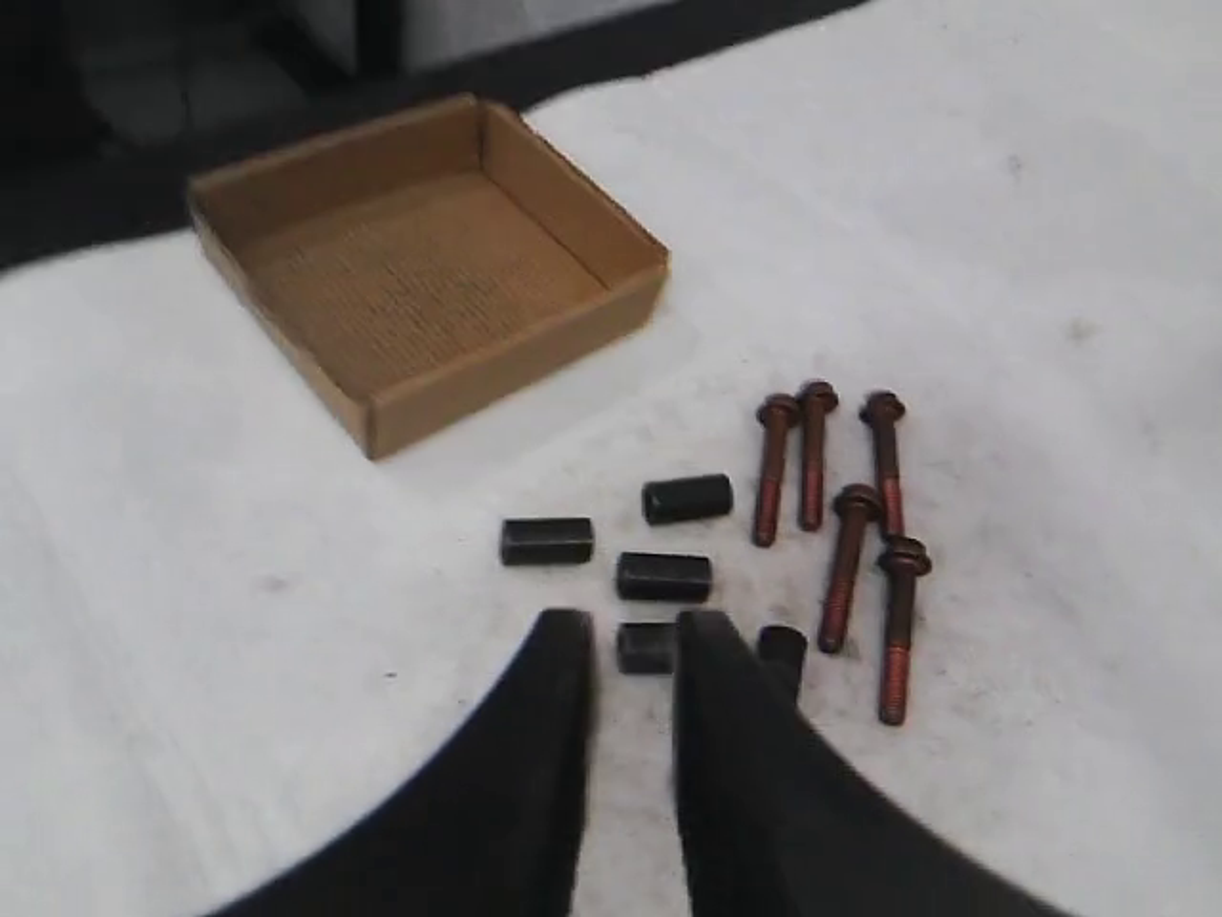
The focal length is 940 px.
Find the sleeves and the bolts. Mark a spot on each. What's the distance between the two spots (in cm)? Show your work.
Sleeves: at (665, 574), depth ≈ 34.8 cm
Bolts: at (842, 566), depth ≈ 37.4 cm
Offset across the image ≈ 7.2 cm
Depth offset = 37.4 - 34.8 = 2.6 cm
Distance = √(offset across the image² + depth offset²) = √(7.2² + 2.6²) = 7.7 cm
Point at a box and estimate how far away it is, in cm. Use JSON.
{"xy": [518, 375], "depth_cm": 40.4}
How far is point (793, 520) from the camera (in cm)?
39.3
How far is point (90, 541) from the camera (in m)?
0.341
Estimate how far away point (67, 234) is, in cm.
44.4
